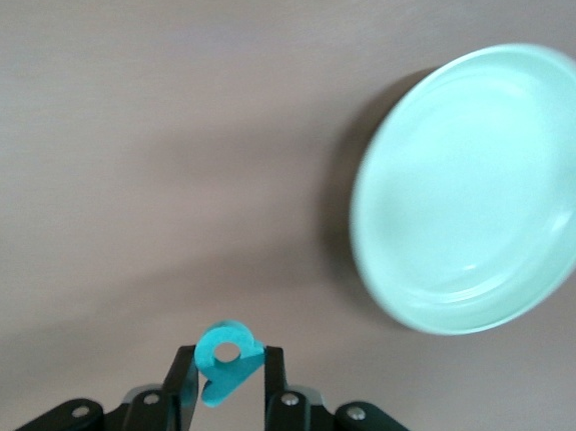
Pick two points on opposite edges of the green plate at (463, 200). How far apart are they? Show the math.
Real size ≈ 19.1 cm
Edges: (463, 57), (463, 332)
Size in the image = 332 - 57 = 275 px
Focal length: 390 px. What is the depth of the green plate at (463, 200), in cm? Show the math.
Distance = focal length · real size / size in the image = 390 · 19.1 / 275 = 27.1 cm
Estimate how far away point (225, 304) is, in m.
0.27
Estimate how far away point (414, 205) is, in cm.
27.2
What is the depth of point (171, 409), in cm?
11.8
